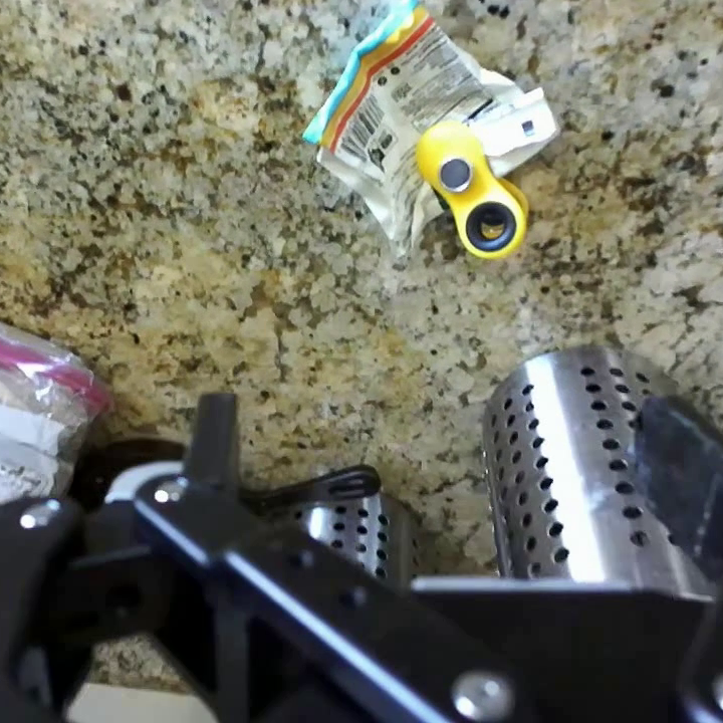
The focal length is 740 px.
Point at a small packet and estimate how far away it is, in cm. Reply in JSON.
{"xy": [416, 83], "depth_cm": 35.5}
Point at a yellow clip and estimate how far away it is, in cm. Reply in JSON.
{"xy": [487, 202], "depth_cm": 36.6}
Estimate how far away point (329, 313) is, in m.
0.45
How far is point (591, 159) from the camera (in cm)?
37.4
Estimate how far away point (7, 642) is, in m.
0.08
